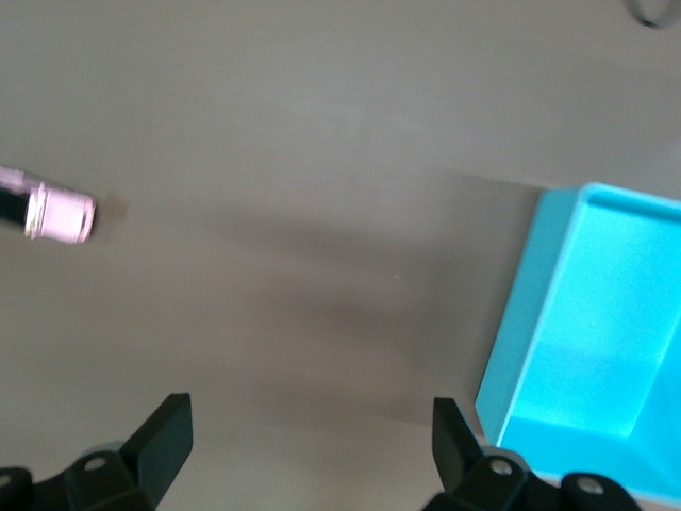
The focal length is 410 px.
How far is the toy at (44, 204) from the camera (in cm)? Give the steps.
Actual size ≈ 6.6 cm
Opposite edges: (32, 238), (52, 184)
Apparent size = √((52 − 32)² + (238 − 184)²) = 58 px
Distance from the camera = focal length × actual size ÷ apparent size = 410 × 6.6 ÷ 58 = 46.7 cm
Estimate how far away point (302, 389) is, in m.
0.540
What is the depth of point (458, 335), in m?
0.523
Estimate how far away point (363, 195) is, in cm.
48.7
